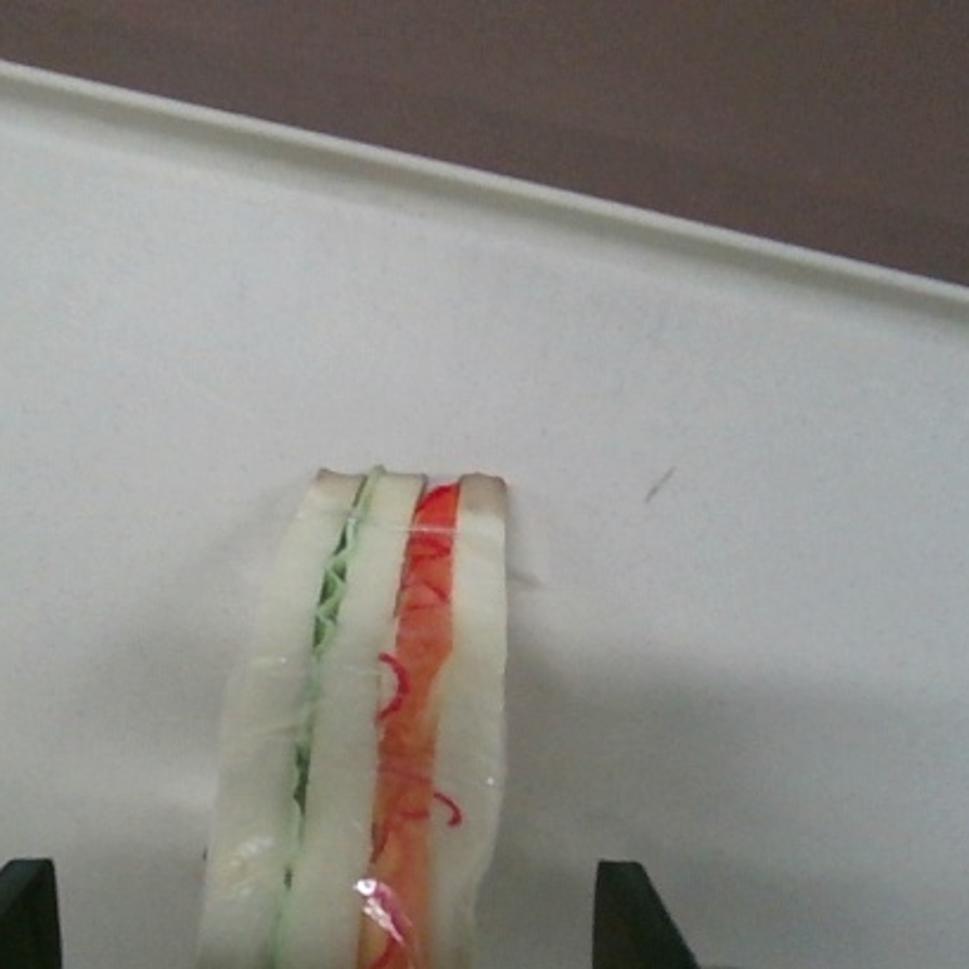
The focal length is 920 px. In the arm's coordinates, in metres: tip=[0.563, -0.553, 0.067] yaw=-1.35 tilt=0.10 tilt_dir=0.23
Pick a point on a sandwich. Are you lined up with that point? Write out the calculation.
Sandwich: at (361, 809)
Spot straight below the gripper: (333, 875)
Offset right in the image ≈ 0.006 m
Offset up in the image ≈ 0.017 m
Image right, in the arm's axes = (cos(yaw), sin(yaw)) = (cos(-1.35), sin(-1.35)) = (0.219, -0.976)
Image up, in the arm's axes = (-sin(yaw), cos(yaw)) = (0.976, 0.219)
Move = offset right * image right + offset up * image up = 0.006 * (0.219, -0.976) + 0.017 * (0.976, 0.219) = (0.018, -0.002) m
New position = tip + move = (0.563, -0.553) + (0.018, -0.002) = (0.581, -0.555) m
Distance to move = sqrt(0.018^2 + (-0.002)^2) = 0.018 m
Lined up (within 0.02 m)? 0.018 < 0.02, so yes
